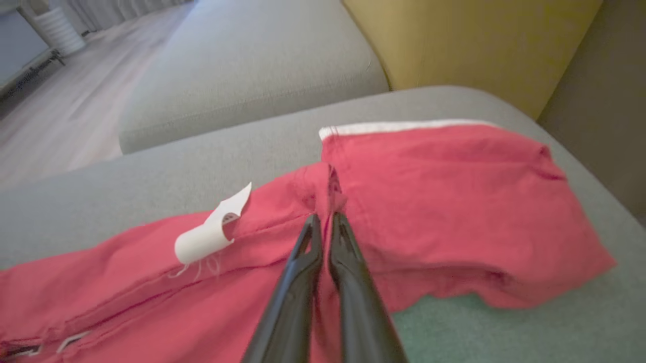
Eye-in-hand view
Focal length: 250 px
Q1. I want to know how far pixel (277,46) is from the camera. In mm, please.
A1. Approximately 493 mm.

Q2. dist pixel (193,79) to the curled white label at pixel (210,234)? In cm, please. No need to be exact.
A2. Approximately 46 cm.

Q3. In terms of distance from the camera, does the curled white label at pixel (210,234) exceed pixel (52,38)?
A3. No.

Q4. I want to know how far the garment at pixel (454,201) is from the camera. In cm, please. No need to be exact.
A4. Approximately 16 cm.

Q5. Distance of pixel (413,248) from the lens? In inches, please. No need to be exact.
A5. Approximately 6 in.

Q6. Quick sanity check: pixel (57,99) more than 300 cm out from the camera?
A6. No.

